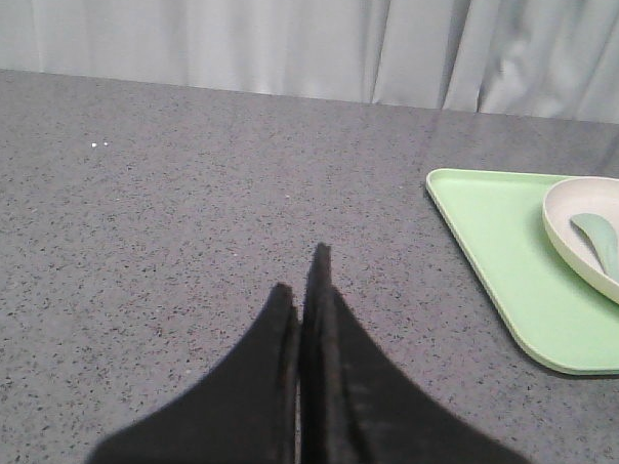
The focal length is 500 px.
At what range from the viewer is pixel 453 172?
549 millimetres

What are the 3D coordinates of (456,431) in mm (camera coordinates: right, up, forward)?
(19, -26, 67)

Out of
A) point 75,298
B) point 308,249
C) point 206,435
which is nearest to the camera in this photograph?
point 206,435

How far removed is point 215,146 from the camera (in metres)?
0.547

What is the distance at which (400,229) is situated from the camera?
0.467 meters

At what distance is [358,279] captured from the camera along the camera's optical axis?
0.404m

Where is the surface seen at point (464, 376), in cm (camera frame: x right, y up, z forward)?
(10.3, -9.6, 34.2)

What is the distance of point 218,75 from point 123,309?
1.371 ft

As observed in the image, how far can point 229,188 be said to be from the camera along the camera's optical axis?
48.4 cm

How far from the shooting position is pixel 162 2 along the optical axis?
0.608 m

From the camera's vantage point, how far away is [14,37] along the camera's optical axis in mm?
610

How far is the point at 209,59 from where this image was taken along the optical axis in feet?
2.156

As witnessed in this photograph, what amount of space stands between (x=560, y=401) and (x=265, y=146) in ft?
1.224

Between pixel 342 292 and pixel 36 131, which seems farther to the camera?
pixel 36 131

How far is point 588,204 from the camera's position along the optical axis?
0.532 m

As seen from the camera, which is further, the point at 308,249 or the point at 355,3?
the point at 355,3

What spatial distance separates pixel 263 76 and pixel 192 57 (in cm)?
9.7

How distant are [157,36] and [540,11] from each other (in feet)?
1.652

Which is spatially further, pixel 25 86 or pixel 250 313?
pixel 25 86

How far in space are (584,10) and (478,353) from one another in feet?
1.813

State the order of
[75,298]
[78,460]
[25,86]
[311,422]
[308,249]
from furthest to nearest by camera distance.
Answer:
[25,86] → [308,249] → [75,298] → [78,460] → [311,422]

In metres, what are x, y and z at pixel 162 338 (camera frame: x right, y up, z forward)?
(-0.096, -0.069, 0.332)

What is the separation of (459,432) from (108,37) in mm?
675
